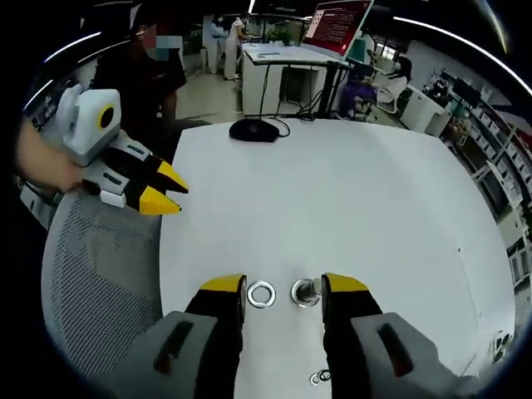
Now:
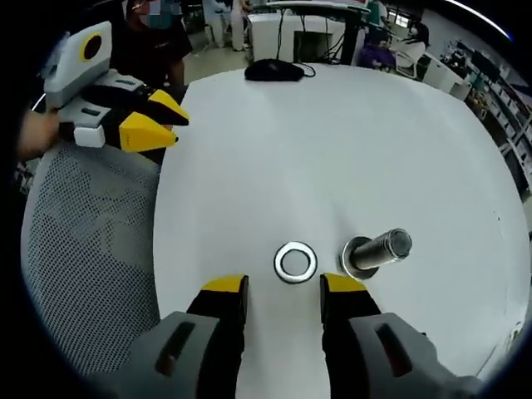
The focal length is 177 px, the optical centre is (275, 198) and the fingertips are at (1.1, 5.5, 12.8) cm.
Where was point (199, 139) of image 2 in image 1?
[193, 195]
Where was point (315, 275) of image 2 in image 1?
[275, 303]
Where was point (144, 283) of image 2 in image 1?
[147, 308]
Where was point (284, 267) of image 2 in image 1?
[254, 297]
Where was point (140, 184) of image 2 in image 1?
[145, 229]
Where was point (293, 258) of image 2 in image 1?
[260, 291]
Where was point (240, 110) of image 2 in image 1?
[225, 171]
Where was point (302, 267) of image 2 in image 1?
[266, 297]
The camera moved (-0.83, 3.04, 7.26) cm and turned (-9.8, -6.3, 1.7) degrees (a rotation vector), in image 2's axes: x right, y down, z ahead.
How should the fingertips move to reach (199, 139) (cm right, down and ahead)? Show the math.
In image 1: (193, 195)
Lens distortion: too large to triangulate
Depth ≈ 21.1 cm
Right of the camera ≈ -10.1 cm
Down from the camera ≈ -8.0 cm
Offset = (right, down, depth) - fingertips = (-10.1, -8.0, 21.1) - (1.1, 5.5, 12.8) = (-11.2, -13.5, 8.3) cm
Between the fingers? no
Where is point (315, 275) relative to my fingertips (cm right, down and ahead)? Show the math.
In image 1: (275, 303)
Lens distortion: too large to triangulate
Depth ≈ 13.4 cm
Right of the camera ≈ 3.3 cm
Down from the camera ≈ 6.4 cm
Offset = (right, down, depth) - fingertips = (3.3, 6.4, 13.4) - (1.1, 5.5, 12.8) = (2.2, 0.9, 0.6) cm
Between the fingers? maybe
